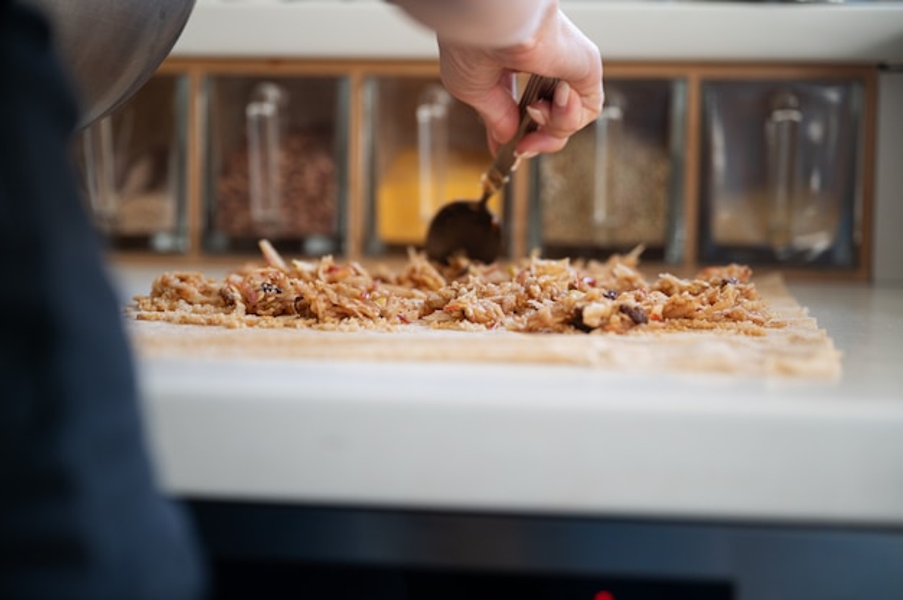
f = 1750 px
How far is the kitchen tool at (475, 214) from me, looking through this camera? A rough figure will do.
Around 114 cm

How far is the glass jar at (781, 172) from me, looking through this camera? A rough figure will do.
Around 136 cm

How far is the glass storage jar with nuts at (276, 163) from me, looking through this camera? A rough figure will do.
Around 141 cm

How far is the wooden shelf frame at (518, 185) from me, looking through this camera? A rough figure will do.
Around 137 cm

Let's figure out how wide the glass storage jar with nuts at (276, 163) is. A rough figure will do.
Around 11 cm

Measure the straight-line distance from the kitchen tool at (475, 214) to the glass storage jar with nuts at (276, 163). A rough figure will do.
Around 32 cm

